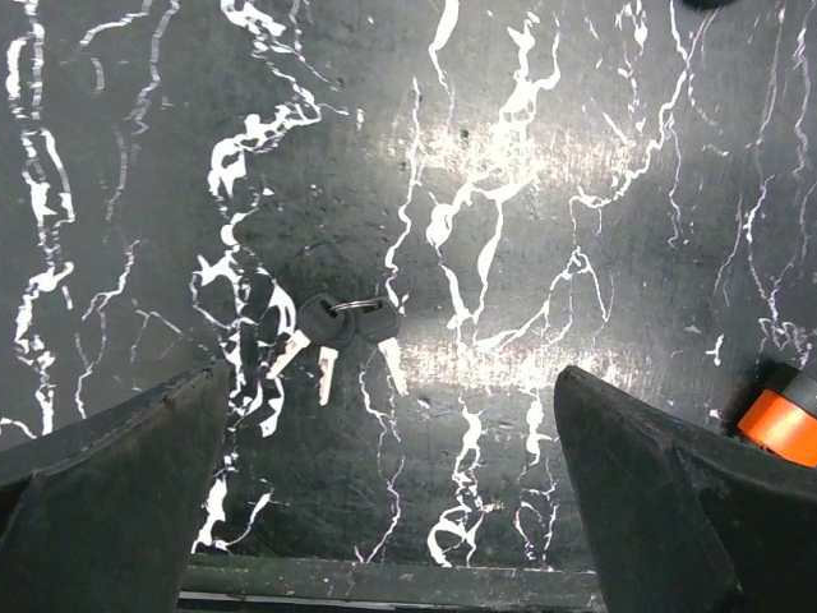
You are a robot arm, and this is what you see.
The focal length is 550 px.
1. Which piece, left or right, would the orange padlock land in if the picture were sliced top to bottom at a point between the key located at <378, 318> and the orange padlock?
right
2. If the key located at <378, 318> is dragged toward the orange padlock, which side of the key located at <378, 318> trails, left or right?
left
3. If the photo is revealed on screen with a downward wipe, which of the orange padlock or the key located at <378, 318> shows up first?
the key
